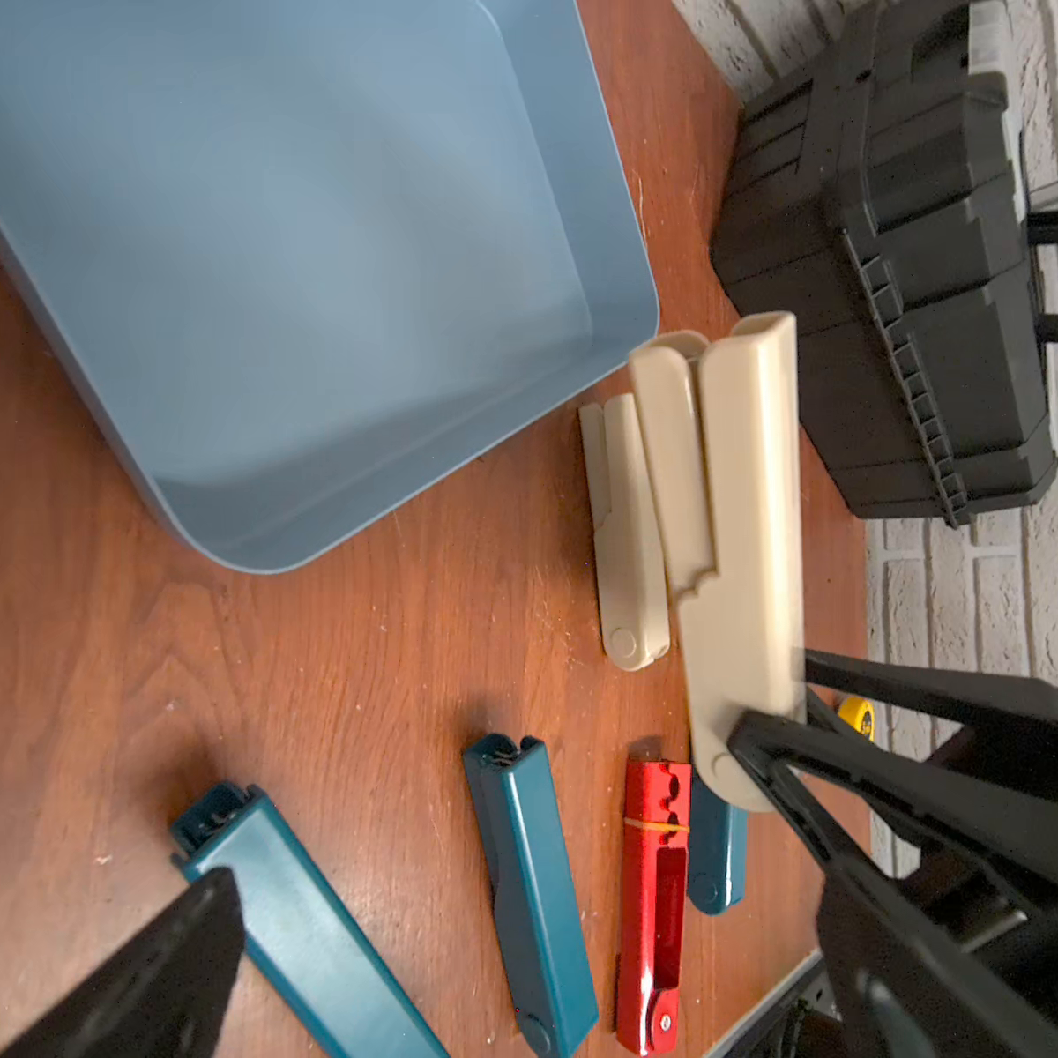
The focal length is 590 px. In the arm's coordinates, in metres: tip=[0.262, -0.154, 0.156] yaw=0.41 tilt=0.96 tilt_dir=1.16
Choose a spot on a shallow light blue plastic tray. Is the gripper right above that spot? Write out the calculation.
Shallow light blue plastic tray: pixel (301, 204)
Going straight down, the gripper lands at: (217, 744)
Error right in the image ≈ 0.015 m
Error up in the image ≈ 0.185 m
Image right, in the arm's axes = (cos(yaw), sin(yaw)) = (cos(0.41), sin(0.41)) = (0.917, 0.399)
Image up, in the arm's axes = (-sin(yaw), cos(yaw)) = (-0.399, 0.917)
Move = error right * image right + error up * image up = 0.015 * (0.917, 0.399) + 0.185 * (-0.399, 0.917) = (-0.060, 0.176) m
Target = tip + move = (0.262, -0.154) + (-0.060, 0.176) = (0.202, 0.022) m
Distance to move = sqrt((-0.060)^2 + 0.176^2) = 0.186 m
Lined up (within 0.02 m)? 0.186 >= 0.02, so no
